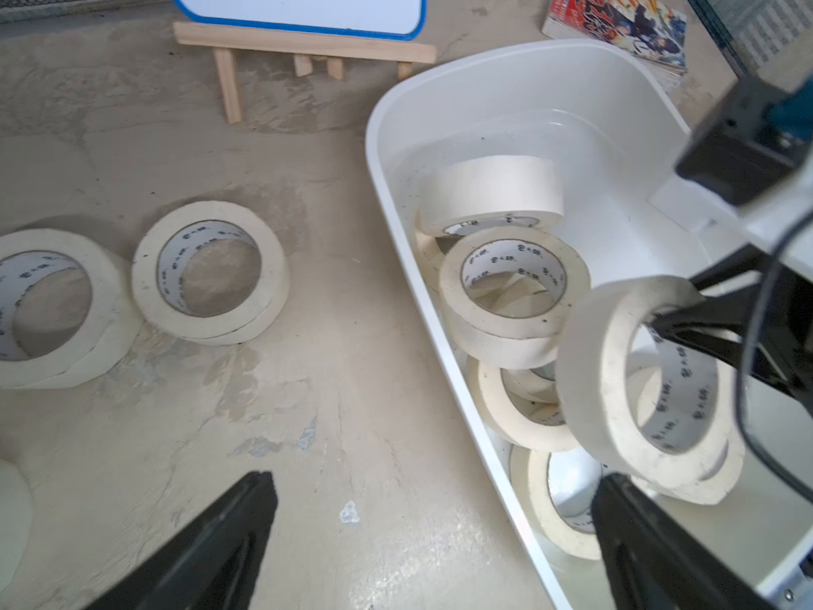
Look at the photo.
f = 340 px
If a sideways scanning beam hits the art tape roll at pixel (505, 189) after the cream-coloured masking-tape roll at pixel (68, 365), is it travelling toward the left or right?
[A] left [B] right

[B] right

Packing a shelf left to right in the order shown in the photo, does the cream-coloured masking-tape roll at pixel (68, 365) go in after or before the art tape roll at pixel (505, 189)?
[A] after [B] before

[B] before

